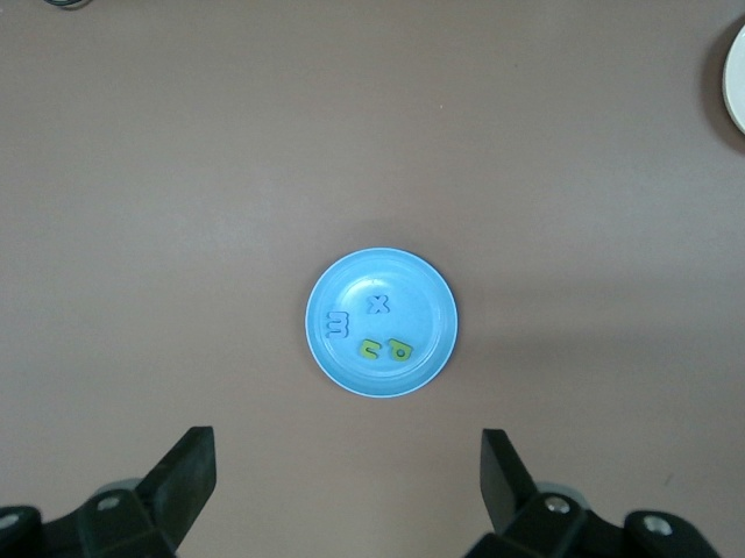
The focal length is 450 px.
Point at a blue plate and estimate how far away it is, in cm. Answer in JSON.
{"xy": [434, 292], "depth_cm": 60.4}
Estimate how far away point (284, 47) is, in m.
0.596
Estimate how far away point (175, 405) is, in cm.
63.6
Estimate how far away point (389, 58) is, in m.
0.593
